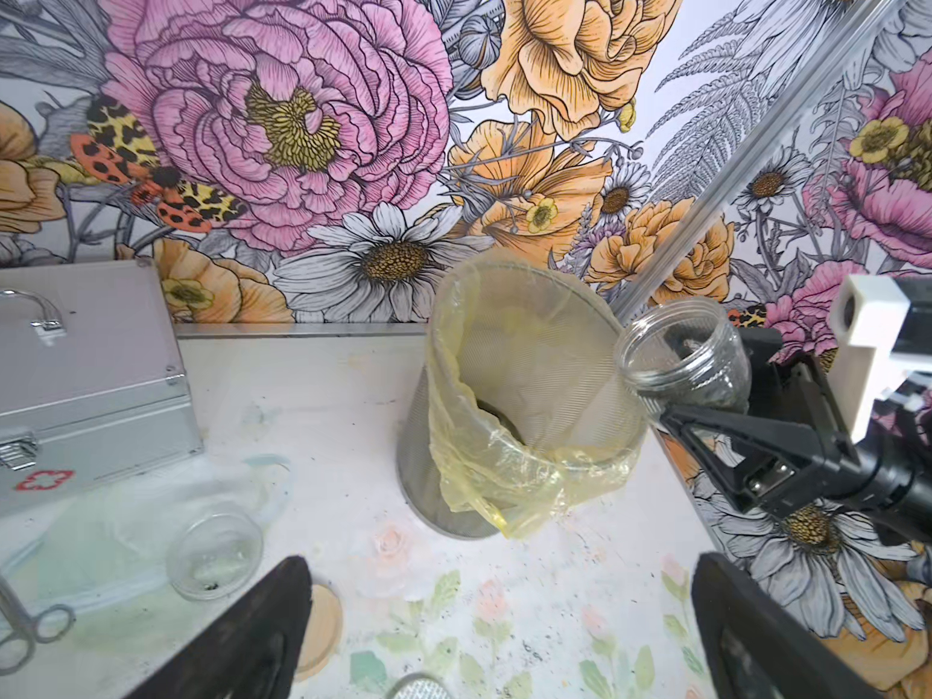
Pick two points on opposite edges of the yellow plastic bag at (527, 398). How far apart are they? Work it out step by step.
Real size ~ 28.9 cm
Edge pixels: (489, 251), (558, 514)
Apparent size = sqrt((558 - 489)**2 + (514 - 251)**2) = 272 px
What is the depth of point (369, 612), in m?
0.47
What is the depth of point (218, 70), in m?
0.39
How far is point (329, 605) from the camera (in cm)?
44.8
